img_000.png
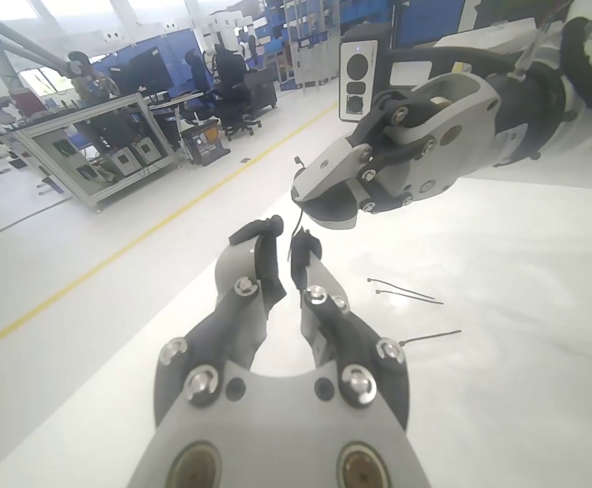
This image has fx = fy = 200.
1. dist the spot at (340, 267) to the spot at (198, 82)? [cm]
roughly 434.5 cm
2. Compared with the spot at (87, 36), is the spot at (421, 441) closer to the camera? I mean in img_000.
yes
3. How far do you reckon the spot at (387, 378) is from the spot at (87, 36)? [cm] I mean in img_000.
roughly 608.3 cm
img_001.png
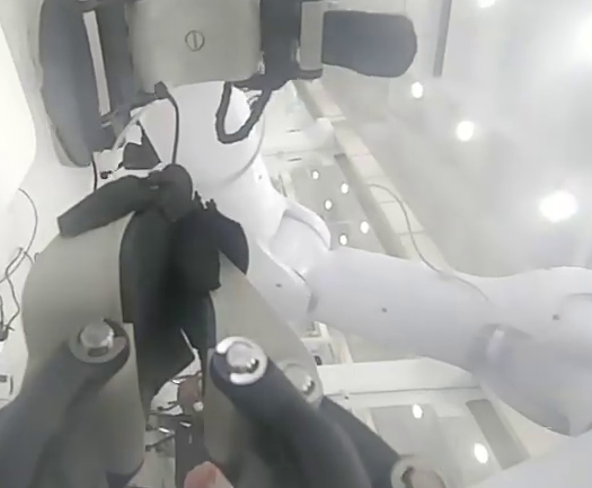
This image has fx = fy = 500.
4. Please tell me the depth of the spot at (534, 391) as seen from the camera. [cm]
roughly 49.6 cm
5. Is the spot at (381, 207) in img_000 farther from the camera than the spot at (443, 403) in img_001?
no
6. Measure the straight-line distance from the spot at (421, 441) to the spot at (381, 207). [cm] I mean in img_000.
roughly 23.6 cm
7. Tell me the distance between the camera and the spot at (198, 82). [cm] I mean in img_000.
roughly 341.3 cm
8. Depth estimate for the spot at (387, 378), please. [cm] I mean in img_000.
roughly 6.3 cm
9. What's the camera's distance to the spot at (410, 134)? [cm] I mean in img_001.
roughly 644.6 cm
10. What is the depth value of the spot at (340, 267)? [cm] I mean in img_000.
roughly 37.4 cm
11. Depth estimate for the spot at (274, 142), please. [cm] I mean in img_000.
roughly 283.9 cm
